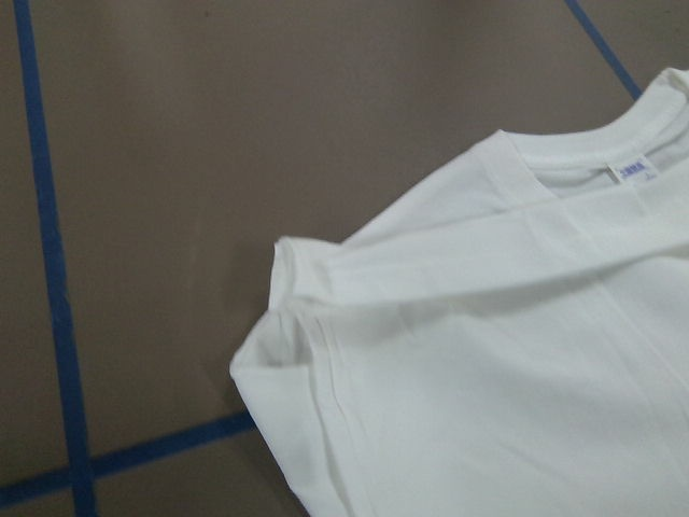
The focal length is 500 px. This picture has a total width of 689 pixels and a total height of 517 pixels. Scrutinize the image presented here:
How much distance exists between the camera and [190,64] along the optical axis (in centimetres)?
31.1

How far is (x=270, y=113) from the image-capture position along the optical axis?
0.303 metres

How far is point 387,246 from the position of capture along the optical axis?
272 mm

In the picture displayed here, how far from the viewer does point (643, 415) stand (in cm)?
25.9

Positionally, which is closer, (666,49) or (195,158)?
(195,158)

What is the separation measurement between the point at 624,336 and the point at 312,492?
0.185 meters

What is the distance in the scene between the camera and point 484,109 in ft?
1.076

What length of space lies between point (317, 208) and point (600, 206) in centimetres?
17.1

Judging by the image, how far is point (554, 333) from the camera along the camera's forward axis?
269mm

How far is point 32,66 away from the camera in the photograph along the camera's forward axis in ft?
0.967

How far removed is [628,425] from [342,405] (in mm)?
148

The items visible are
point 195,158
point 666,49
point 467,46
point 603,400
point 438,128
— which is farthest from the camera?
point 666,49

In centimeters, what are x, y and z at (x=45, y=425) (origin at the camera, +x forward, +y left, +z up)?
(22.3, 13.4, -7.4)

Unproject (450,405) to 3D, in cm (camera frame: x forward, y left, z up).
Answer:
(25.0, -5.3, -7.2)

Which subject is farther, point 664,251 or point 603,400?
point 664,251

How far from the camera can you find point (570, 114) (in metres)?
0.336

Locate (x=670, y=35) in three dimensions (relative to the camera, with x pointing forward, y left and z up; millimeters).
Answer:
(381, -249, 174)

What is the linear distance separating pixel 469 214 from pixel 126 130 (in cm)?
20.3

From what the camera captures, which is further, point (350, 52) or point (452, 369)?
point (350, 52)

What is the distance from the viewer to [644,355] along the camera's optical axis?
271 millimetres

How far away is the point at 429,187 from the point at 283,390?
141mm

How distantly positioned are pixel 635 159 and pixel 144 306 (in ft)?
1.013

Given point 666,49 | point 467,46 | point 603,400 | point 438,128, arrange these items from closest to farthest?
point 603,400, point 438,128, point 467,46, point 666,49
